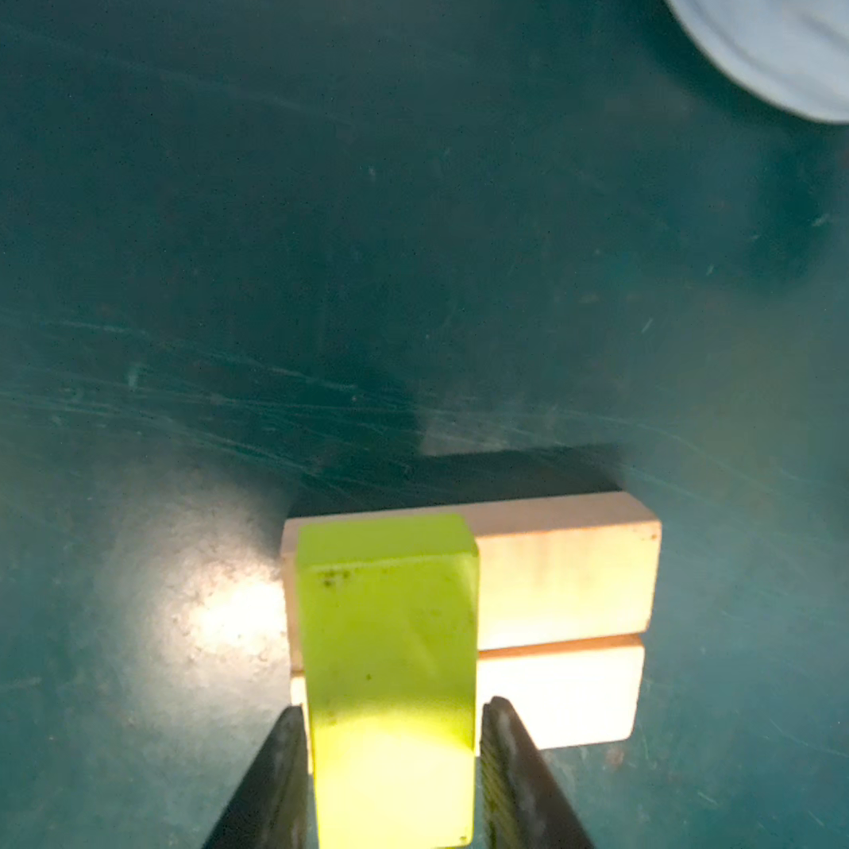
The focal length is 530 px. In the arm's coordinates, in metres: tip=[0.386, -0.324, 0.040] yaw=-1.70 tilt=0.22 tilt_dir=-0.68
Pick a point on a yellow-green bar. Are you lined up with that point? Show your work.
Yellow-green bar: at (387, 638)
Where the gripper would land: (386, 731)
Gap right in the image ~ 0.000 m
Gap up in the image ~ 0.022 m
Image right, in the arm's axes = (cos(yaw), sin(yaw)) = (cos(-1.70), sin(-1.70)) = (-0.129, -0.992)
Image up, in the arm's axes = (-sin(yaw), cos(yaw)) = (0.992, -0.129)
Move = gap right * image right + gap up * image up = 0.000 * (-0.129, -0.992) + 0.022 * (0.992, -0.129) = (0.022, -0.003) m
Target = tip + move = (0.386, -0.324) + (0.022, -0.003) = (0.408, -0.327) m
Length of the move = sqrt(0.022**2 + (-0.003)**2) = 0.022 m
Lined up (within 0.02 m)? 0.022 >= 0.02, so no
